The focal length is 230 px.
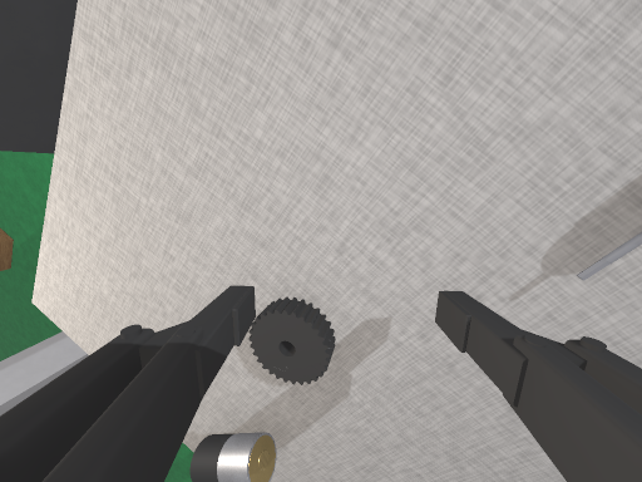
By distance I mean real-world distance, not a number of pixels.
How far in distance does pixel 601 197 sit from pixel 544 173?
0.022m

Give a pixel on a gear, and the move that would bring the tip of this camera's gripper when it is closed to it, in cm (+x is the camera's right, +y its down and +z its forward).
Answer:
(296, 330), offset (-2.5, 2.5, 3.4)

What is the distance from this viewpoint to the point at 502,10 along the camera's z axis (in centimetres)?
8.7

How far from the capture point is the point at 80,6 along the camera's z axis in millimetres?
137

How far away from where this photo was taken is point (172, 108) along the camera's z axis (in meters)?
0.138

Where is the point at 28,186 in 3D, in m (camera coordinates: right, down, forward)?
(-1.984, -0.370, 1.592)

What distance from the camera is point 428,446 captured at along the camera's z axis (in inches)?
5.95

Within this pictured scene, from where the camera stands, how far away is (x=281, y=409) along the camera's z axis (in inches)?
7.14

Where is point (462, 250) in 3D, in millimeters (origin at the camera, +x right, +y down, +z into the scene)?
(68, 5, 114)

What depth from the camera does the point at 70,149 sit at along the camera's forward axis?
0.170 m

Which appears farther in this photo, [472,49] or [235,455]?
[235,455]

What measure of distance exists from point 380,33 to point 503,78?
5.3 cm

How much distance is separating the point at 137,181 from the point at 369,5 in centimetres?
16.9

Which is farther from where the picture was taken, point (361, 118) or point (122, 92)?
point (122, 92)

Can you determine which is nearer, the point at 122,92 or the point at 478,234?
the point at 478,234

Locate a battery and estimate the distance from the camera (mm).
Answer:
(235, 458), 173 mm

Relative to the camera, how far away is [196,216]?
0.506ft

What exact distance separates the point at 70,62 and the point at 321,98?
169mm

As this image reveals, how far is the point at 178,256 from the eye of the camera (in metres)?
0.169
